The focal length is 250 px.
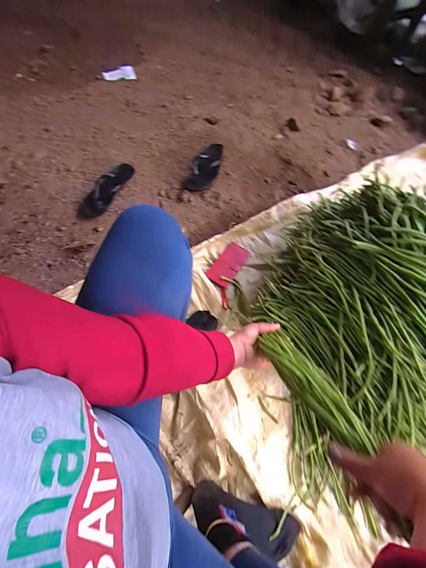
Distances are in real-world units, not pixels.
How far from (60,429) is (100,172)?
3.320 feet

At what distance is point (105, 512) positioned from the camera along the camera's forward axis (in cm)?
21.5

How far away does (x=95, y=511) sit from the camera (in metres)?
0.210

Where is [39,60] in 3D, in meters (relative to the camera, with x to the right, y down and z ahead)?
(-0.891, -1.149, 1.297)

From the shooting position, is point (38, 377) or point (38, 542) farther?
point (38, 377)

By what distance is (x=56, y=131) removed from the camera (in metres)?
1.085

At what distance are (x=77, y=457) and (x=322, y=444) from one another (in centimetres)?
58.4

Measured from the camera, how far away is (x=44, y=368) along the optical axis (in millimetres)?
227

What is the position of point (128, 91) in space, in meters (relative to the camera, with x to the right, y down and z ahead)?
(-0.416, -0.947, 1.242)

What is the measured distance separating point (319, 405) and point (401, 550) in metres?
0.189

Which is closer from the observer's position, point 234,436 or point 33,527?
point 33,527

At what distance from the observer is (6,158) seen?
1022 millimetres

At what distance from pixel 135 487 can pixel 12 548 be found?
0.442ft

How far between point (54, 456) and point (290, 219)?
873 mm

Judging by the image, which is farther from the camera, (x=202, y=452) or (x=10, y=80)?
(x=10, y=80)

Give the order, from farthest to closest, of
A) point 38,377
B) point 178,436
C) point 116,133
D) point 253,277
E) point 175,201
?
point 116,133
point 175,201
point 253,277
point 178,436
point 38,377

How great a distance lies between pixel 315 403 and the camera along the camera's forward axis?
1.228ft

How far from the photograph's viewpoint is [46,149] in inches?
42.64

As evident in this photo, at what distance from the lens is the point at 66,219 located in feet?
3.009

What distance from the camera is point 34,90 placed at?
3.910ft

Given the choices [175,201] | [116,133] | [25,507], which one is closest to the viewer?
[25,507]

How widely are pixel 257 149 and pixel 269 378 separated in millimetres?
943

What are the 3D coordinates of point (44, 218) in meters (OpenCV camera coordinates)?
(-0.607, -0.236, 0.909)
